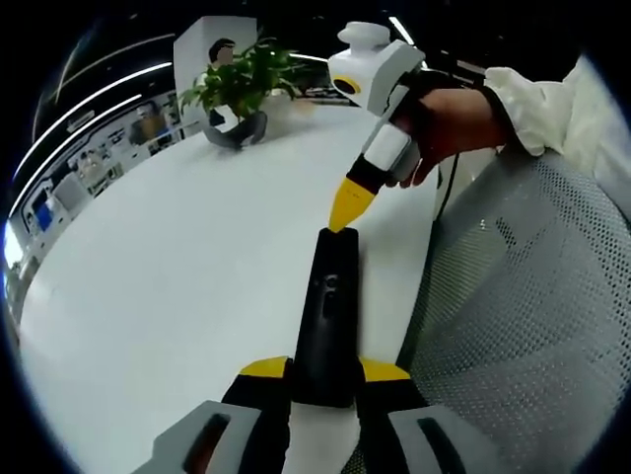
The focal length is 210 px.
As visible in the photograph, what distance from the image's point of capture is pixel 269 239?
20.9cm

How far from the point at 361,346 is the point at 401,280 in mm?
69

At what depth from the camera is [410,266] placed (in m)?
0.182

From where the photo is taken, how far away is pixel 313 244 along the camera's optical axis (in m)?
0.203

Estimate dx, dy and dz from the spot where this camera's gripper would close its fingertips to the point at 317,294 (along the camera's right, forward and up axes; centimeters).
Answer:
(-0.3, 0.9, 2.4)

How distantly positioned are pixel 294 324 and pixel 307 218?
0.126 metres

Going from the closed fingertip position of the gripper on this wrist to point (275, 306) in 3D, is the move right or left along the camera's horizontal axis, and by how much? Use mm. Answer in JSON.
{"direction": "left", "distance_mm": 36}

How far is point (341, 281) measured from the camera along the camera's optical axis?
138 millimetres

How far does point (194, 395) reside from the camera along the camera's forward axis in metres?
0.099

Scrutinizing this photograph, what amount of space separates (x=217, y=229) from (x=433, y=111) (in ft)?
0.805

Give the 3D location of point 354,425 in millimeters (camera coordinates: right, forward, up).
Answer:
(17, 94, -103)

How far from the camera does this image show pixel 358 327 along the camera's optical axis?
0.143 metres

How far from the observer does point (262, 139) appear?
500 mm

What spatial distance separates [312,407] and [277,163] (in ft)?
1.225

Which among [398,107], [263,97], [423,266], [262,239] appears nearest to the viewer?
[398,107]

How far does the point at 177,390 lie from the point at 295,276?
0.453 ft

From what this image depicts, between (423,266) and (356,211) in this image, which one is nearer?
(356,211)

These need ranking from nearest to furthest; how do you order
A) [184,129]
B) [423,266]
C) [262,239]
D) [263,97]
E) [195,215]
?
[423,266]
[262,239]
[195,215]
[263,97]
[184,129]

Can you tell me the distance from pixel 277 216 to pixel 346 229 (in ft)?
0.315

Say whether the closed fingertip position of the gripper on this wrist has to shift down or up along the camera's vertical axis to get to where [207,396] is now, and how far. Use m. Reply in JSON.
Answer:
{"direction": "down", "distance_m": 0.047}

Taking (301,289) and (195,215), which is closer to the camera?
(301,289)

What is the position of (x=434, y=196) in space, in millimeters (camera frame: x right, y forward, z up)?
(163, 275, 86)

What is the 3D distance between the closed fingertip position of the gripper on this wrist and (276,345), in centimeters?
3.5

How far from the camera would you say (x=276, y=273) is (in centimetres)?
17.8

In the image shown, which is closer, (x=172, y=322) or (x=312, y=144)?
(x=172, y=322)

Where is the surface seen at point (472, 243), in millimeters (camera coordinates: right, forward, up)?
(132, 154, 9)

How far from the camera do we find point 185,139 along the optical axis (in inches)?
29.17
